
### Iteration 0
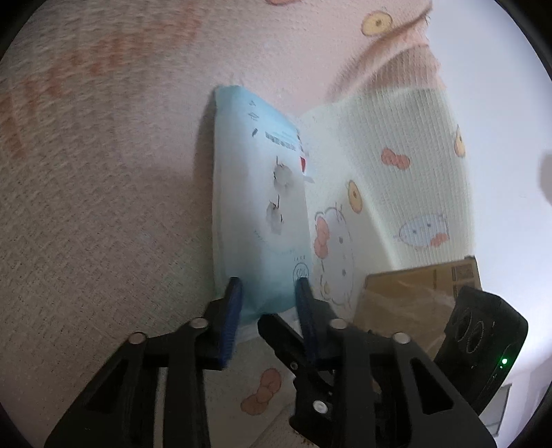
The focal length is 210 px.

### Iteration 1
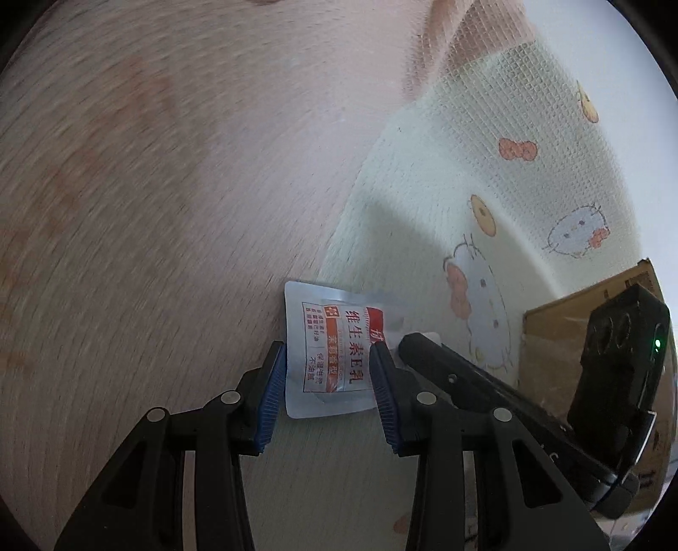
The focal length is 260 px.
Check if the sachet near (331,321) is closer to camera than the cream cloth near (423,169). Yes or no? yes
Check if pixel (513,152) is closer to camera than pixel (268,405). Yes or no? no
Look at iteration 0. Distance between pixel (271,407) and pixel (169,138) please approx 247mm
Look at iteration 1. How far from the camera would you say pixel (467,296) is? Maybe 216mm.
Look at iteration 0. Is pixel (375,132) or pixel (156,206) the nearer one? Pixel (156,206), by the look of it.
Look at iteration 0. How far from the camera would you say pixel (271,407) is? Somewhere near 153mm.
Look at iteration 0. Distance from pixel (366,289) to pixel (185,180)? 302mm
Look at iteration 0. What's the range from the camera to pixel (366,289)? It's about 307mm away.
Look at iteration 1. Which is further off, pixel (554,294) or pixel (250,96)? That would be pixel (554,294).
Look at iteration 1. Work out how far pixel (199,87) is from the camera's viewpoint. 67mm, roughly.
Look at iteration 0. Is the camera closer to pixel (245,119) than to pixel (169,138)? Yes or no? no
